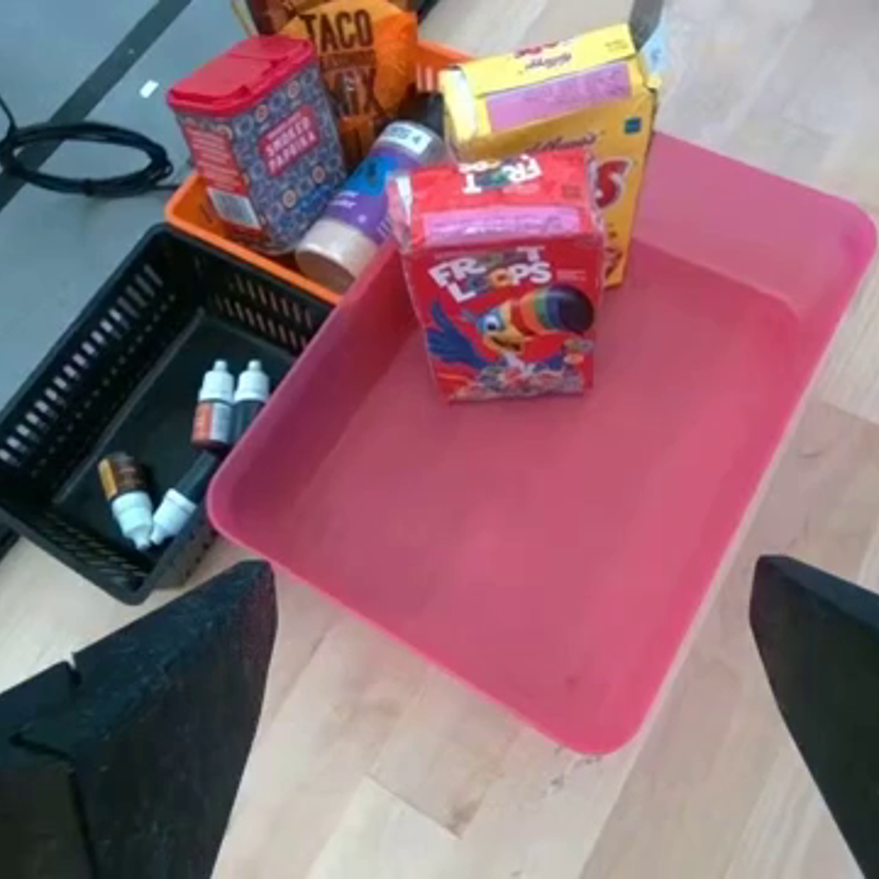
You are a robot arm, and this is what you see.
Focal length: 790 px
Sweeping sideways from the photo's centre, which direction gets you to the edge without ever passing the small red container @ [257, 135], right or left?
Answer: right
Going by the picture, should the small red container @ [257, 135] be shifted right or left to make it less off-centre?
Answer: right
